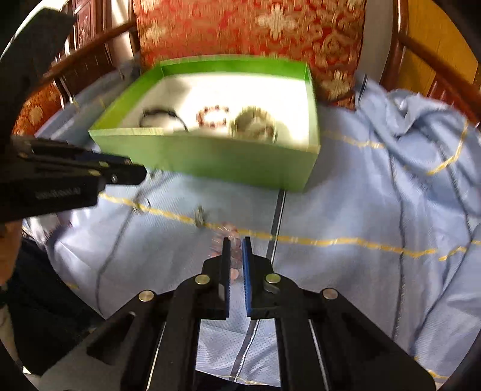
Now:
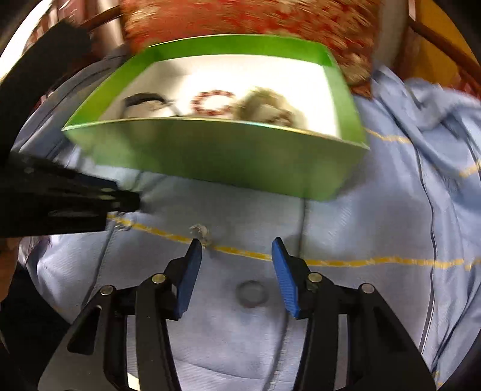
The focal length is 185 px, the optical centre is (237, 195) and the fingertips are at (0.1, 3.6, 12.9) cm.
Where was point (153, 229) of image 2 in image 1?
[164, 212]
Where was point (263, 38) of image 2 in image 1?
[256, 59]
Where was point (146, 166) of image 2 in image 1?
[158, 165]
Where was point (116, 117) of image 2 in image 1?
[133, 126]
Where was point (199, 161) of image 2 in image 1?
[199, 164]
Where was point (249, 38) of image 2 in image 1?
[245, 60]
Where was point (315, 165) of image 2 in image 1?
[288, 167]
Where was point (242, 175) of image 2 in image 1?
[232, 174]
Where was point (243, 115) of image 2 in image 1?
[235, 129]
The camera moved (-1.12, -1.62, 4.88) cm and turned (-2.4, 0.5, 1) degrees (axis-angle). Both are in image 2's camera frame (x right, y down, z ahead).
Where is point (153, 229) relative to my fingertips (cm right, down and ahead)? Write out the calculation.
In image 1: (164, 212)
Lens distortion: too large to triangulate
Depth ≈ 14.6 cm
Right of the camera ≈ -7.3 cm
Down from the camera ≈ 2.9 cm
Offset = (right, down, depth) - fingertips = (-7.3, 2.9, 14.6) - (0.1, 3.6, 12.9) = (-7.4, -0.7, 1.7) cm
Is that point where the fingertips would close? no
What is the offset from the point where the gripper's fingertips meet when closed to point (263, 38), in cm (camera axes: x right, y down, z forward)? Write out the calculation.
In image 1: (256, 59)
Lens distortion: too large to triangulate
Depth ≈ 18.4 cm
Right of the camera ≈ 3.5 cm
Down from the camera ≈ -21.5 cm
Offset = (right, down, depth) - fingertips = (3.5, -21.5, 18.4) - (0.1, 3.6, 12.9) = (3.4, -25.1, 5.5) cm
Is that point where the fingertips would close? no
